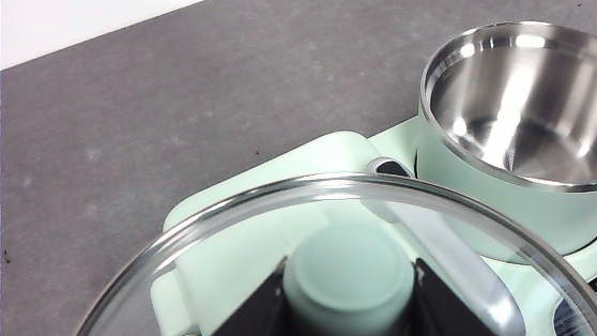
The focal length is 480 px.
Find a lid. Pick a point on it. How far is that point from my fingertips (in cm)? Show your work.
Where the fingertips would meet: pixel (354, 278), depth: about 12.3 cm
Lid: pixel (362, 249), depth: about 10.2 cm
Ahead = object depth - fingertip depth = 10.2 - 12.3 = -2.1 cm
Right of the fingertips: about 0.1 cm
Down from the fingertips: about -1.1 cm
Distance = sqrt(ahead^2 + right^2 + down^2) = sqrt((-2.1)^2 + 0.1^2 + (-1.1)^2) = 2.4 cm
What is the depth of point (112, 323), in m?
0.143
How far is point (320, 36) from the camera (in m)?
0.605
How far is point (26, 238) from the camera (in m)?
0.434
